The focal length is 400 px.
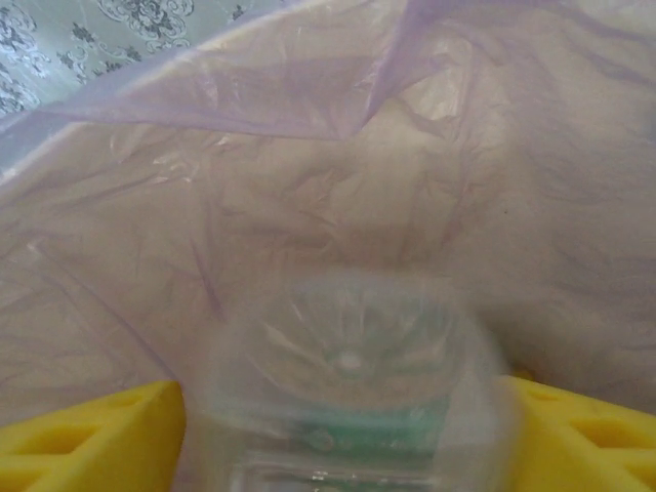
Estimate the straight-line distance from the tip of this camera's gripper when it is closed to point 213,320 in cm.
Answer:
7.5

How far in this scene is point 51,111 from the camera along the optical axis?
85 mm

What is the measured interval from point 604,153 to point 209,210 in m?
0.117

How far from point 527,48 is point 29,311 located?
0.442 feet

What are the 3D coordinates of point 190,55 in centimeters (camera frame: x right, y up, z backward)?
(-3.2, 4.4, -9.1)

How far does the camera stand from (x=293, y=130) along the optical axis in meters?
0.113

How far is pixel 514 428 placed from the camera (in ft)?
0.260

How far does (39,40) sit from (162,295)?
0.267 meters

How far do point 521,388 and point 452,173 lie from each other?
8.4 cm

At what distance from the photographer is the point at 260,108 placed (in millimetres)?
104

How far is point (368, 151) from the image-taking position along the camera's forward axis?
13.0cm

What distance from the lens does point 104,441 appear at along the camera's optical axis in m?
0.064

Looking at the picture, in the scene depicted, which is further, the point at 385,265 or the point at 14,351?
the point at 385,265

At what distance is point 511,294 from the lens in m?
0.210

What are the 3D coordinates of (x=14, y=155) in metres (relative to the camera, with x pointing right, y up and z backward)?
(-0.066, 0.019, -0.083)

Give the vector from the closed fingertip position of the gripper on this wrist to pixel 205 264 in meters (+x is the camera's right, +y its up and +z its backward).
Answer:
(-0.042, 0.029, -0.040)

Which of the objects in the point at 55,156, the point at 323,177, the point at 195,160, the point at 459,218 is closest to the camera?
the point at 55,156

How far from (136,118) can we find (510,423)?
104 millimetres

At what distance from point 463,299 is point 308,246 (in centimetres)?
11.0

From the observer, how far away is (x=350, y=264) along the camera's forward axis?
0.183 m

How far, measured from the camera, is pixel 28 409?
0.328ft

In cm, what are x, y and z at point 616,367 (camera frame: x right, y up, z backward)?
(14.4, -6.1, -19.9)

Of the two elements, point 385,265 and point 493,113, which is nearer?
point 493,113

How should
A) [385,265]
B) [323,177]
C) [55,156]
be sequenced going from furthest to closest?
[385,265], [323,177], [55,156]

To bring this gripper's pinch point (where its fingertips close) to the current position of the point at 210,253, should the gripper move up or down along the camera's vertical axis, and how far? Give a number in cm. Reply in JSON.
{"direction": "up", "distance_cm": 3.3}

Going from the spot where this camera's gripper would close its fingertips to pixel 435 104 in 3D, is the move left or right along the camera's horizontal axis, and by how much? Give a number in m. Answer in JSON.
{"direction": "right", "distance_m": 0.030}

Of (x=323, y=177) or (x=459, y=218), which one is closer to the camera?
(x=323, y=177)
